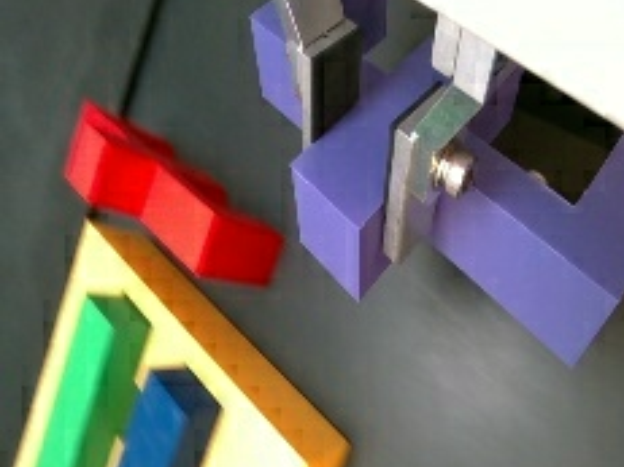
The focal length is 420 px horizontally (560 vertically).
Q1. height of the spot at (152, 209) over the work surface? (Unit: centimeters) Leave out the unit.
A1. 6.7

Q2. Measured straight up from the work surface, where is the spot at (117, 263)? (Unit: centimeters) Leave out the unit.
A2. 5.4

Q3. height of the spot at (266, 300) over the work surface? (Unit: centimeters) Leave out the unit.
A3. 0.0

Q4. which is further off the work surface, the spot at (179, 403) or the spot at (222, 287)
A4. spot at (179, 403)

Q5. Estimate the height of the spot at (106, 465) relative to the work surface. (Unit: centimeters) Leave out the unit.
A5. 5.6

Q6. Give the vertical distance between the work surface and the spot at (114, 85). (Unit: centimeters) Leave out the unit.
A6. 1.6

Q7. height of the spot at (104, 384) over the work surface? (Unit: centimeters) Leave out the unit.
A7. 7.6

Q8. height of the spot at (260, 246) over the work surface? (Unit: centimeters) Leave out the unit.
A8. 2.2

